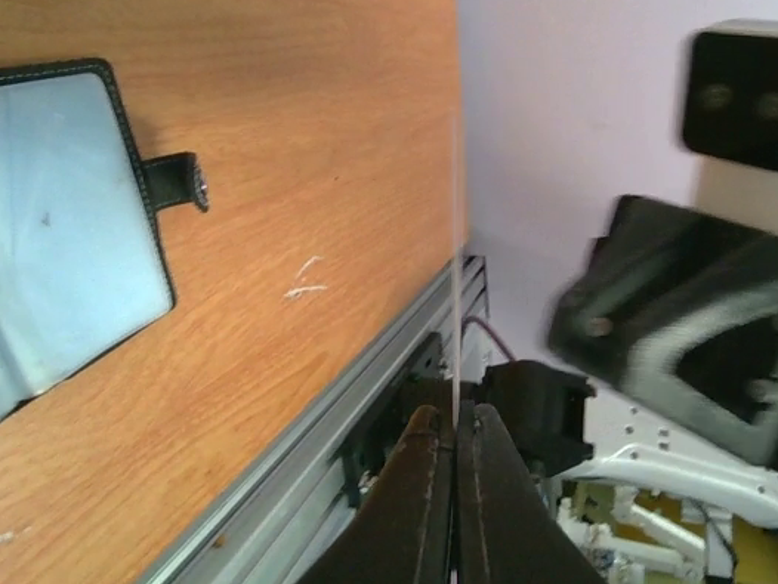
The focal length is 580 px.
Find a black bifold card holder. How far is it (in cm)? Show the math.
Location: (76, 275)
Opposite edges: (95, 59), (95, 358)
Apparent size = 358 − 59 = 299 px
Actual size ≈ 10.7 cm
Depth = focal length × actual size / apparent size = 580 × 10.7 / 299 = 20.8 cm
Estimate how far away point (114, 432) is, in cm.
22.4
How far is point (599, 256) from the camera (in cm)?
16.4
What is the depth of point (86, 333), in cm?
20.2
